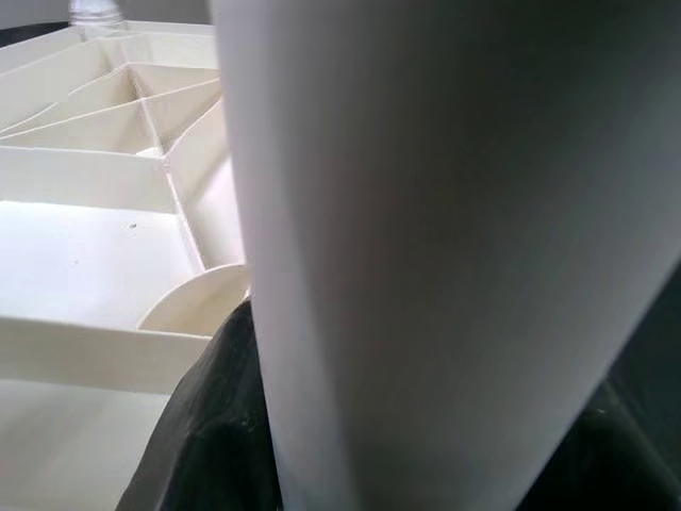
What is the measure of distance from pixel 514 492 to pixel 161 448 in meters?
0.050

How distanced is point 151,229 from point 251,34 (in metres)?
0.224

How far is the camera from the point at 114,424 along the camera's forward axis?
149 millimetres

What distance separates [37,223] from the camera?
0.250 m

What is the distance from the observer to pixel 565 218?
1.83 inches

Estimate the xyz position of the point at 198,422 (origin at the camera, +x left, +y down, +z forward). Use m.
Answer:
(0.019, 0.023, 0.057)

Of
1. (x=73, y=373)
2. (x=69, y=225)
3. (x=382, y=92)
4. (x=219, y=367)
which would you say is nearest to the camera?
(x=382, y=92)

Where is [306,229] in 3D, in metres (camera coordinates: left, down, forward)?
(0.004, -0.002, 0.052)

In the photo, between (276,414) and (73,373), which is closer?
(276,414)

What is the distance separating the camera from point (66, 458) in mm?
139

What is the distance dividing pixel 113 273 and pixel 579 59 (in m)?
0.230

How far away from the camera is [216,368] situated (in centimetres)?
6.3

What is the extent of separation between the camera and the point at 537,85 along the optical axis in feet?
0.133

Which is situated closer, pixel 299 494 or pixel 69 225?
pixel 299 494

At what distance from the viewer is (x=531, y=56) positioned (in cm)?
3.9

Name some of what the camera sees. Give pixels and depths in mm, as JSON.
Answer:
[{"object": "leg", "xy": [447, 213], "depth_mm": 46}]

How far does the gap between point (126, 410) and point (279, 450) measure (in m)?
0.120

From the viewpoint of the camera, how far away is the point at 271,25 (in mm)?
46
